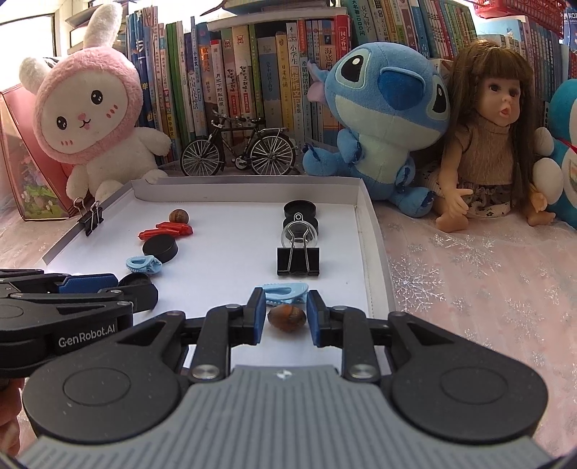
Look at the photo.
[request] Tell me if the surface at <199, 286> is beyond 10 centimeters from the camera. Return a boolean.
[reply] true
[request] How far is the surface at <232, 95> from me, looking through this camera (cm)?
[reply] about 38.0 centimeters
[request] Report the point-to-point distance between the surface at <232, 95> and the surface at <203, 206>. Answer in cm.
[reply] about 19.7 centimeters
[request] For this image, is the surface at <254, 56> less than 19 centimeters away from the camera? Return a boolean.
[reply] false
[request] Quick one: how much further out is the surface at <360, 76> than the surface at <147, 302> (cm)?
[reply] about 6.1 centimeters
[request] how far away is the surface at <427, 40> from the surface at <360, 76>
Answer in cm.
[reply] about 22.3 centimeters
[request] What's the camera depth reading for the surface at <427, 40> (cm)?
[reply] about 30.4 centimeters
